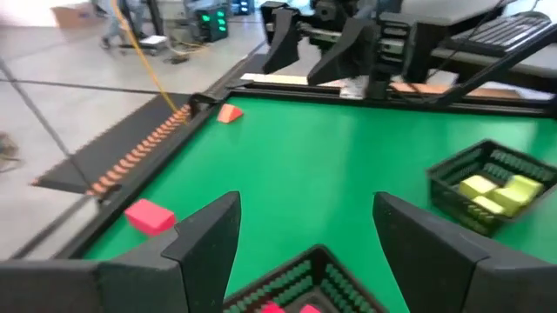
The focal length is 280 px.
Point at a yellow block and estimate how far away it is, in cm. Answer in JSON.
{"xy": [509, 199], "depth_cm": 35.7}
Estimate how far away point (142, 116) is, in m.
2.494
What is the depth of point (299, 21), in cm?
32.7
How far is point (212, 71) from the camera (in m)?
3.402
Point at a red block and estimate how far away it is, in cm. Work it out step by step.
Position in the image: (151, 218)
Endpoints: (143, 231), (155, 205)
Size in pixels = sqrt((155 - 143)**2 + (231 - 205)**2) = 29 px
True size ~ 3.8 cm
Distance = focal length * true size / size in pixels = 280 * 3.8 / 29 = 36.7 cm
